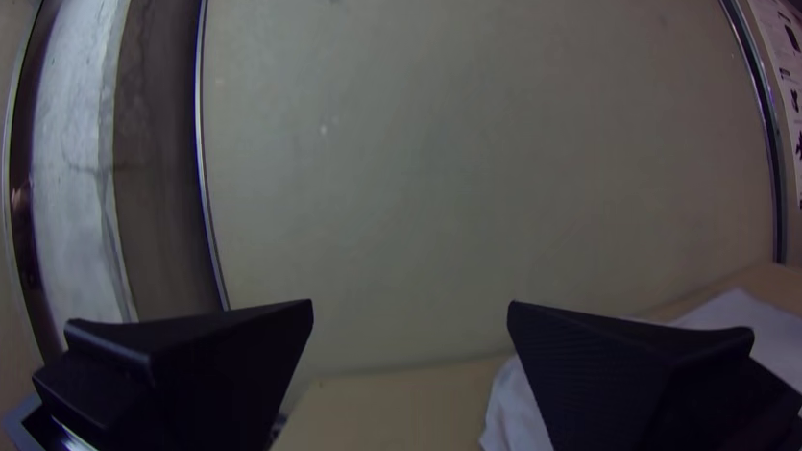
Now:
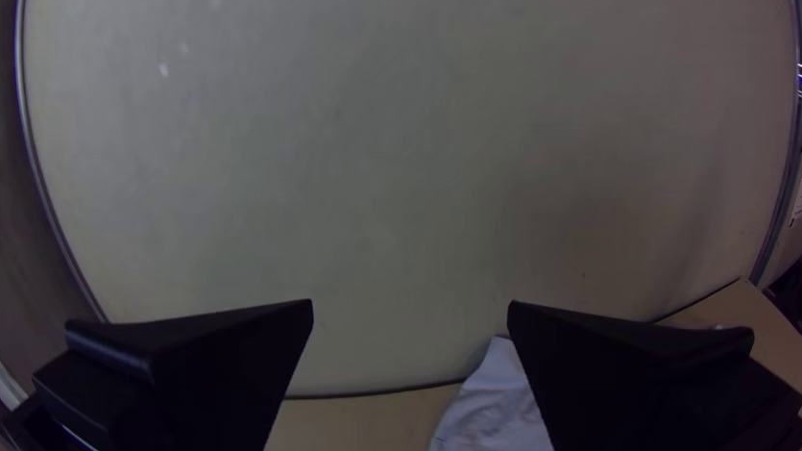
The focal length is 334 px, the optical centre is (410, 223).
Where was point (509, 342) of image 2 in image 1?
hidden
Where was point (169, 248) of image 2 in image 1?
[296, 220]
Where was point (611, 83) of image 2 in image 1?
[575, 101]
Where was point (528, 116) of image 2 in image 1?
[525, 127]
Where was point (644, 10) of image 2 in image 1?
[589, 51]
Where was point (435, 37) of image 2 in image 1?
[464, 89]
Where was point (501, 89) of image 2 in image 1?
[506, 114]
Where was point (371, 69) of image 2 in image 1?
[432, 108]
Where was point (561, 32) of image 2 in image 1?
[535, 76]
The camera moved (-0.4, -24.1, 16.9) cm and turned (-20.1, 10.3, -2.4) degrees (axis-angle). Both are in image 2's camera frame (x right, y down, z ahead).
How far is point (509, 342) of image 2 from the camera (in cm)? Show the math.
Same point in image 1: hidden, so can't triangulate
Depth ~ 46.4 cm
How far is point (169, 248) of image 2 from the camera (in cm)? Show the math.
Same point in image 1: (296, 220)
Lens distortion: too large to triangulate
Depth ~ 33.3 cm
